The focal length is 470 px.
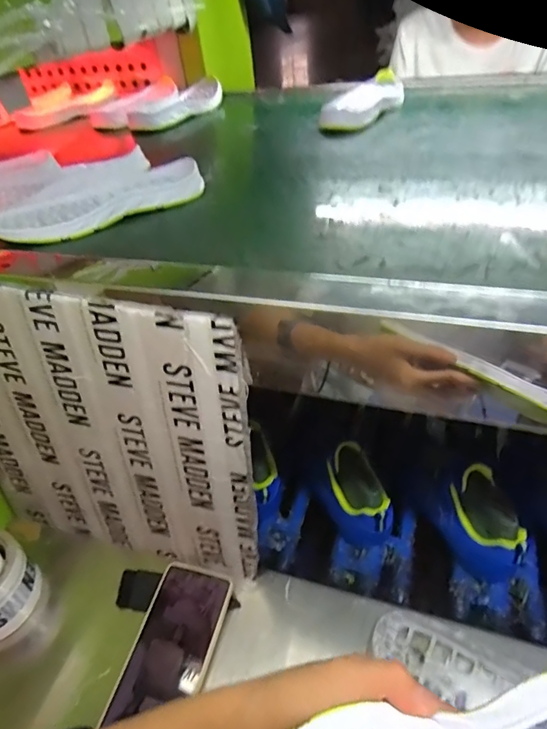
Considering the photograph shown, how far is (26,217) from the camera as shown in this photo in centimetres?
49.8

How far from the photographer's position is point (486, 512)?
524mm

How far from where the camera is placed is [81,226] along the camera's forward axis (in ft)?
1.53

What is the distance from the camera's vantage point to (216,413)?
39.8cm

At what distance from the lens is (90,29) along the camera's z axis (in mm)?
629

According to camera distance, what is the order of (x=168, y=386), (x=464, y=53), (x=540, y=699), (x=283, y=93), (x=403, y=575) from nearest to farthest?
(x=540, y=699) < (x=168, y=386) < (x=403, y=575) < (x=283, y=93) < (x=464, y=53)

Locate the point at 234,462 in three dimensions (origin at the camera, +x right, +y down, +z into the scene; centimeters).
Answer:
(-3.6, 9.0, 42.8)

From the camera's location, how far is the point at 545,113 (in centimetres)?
63.7

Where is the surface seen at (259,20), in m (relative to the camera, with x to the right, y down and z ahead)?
(-0.032, -0.782, 1.057)

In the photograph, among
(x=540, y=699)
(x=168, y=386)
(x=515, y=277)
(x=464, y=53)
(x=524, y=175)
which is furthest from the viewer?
(x=464, y=53)

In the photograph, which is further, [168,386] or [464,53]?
[464,53]

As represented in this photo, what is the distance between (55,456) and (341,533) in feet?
1.16

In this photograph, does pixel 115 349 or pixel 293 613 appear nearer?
pixel 115 349

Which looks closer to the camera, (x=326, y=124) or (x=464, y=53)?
(x=326, y=124)

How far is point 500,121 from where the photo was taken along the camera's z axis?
2.054 feet

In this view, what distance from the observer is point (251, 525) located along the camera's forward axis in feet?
1.55

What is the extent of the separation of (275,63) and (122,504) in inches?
46.19

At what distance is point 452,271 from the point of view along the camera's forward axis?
1.160 ft

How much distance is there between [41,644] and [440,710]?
492mm

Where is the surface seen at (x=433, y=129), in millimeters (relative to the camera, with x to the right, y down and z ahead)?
(213, -312, 619)

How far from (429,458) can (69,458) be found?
1.497ft

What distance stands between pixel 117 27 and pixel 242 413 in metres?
0.64

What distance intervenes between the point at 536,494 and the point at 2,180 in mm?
771
